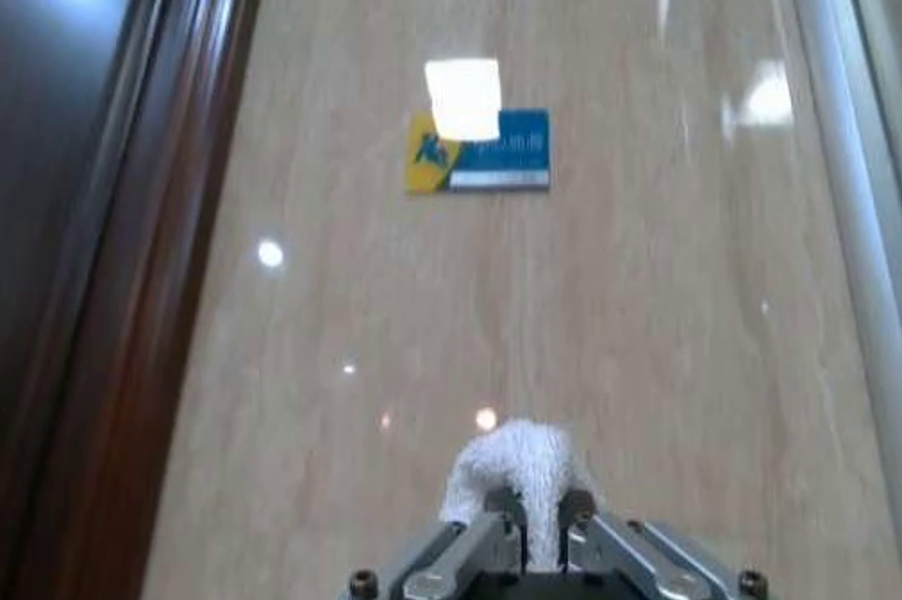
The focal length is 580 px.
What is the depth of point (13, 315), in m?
0.432
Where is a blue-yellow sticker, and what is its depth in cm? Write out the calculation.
Pixel: (508, 163)
Edges: (408, 153), (549, 148)
Span in the image = √((549 - 408)² + (153 - 148)²) = 141 px
True span ≈ 12.6 cm
Depth = focal length × true span / span in the image = 580 × 12.6 / 141 = 51.8 cm
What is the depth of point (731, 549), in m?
0.396
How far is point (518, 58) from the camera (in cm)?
55.0
